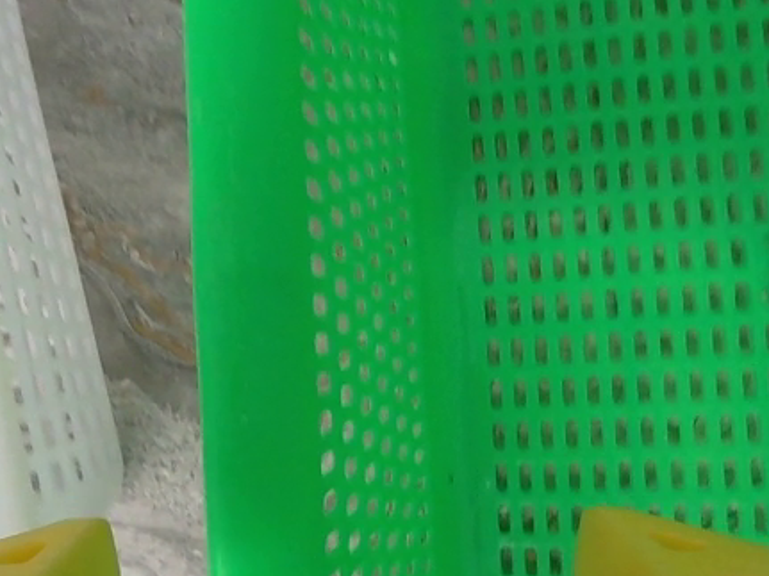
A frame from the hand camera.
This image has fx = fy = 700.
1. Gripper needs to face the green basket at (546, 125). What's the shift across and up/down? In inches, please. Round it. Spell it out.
right two inches; up one inch
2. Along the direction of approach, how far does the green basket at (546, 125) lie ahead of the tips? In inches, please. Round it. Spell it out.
five inches
